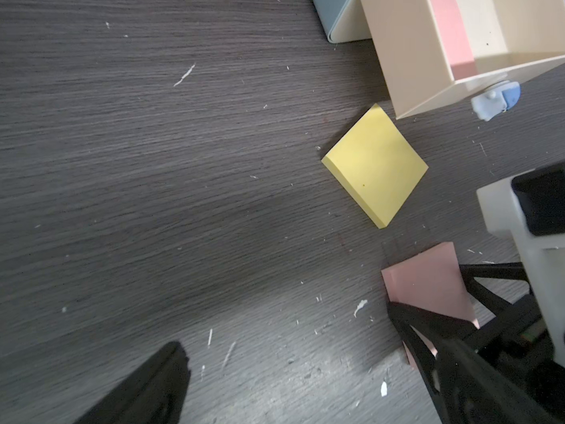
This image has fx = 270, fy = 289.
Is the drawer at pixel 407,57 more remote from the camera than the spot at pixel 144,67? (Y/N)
N.
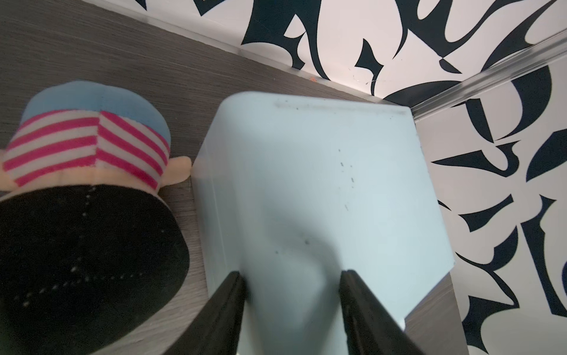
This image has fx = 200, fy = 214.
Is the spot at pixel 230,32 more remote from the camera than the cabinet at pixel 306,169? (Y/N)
Y.
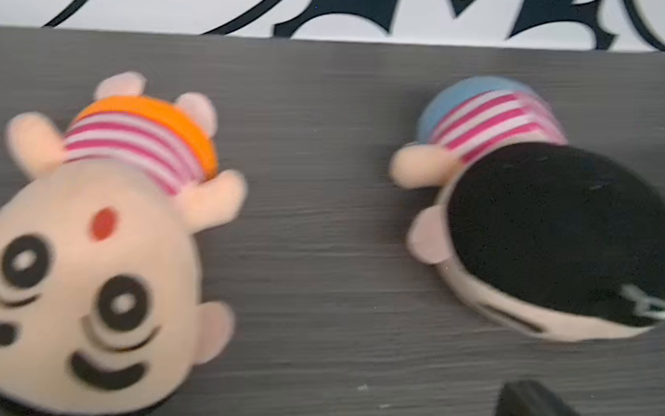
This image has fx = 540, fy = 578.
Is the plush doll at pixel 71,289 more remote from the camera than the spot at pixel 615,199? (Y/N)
N.
